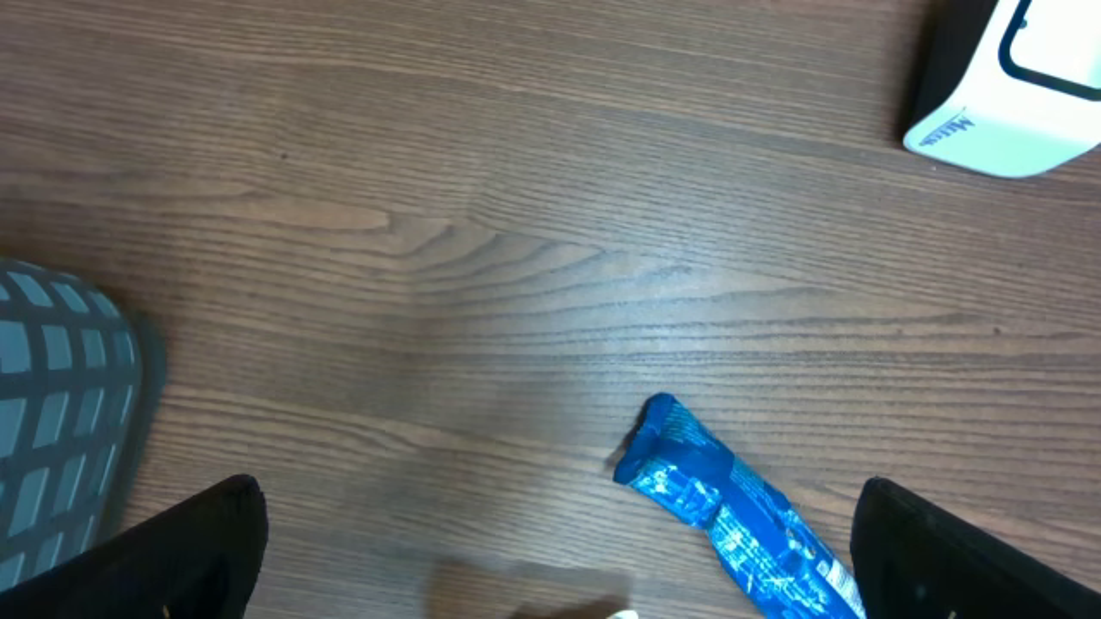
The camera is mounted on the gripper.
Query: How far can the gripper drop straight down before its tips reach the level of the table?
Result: Around 9.6 inches
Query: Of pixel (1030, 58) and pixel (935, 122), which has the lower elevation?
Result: Pixel (935, 122)
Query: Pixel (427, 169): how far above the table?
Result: Around 0.0 inches
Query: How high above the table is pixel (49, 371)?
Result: Around 4.2 inches
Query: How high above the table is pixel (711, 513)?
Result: Around 1.2 inches
